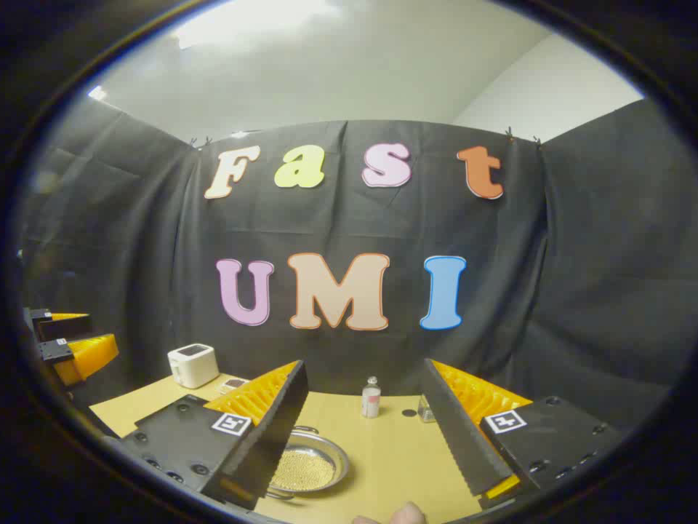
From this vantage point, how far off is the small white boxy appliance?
~25.8 inches.
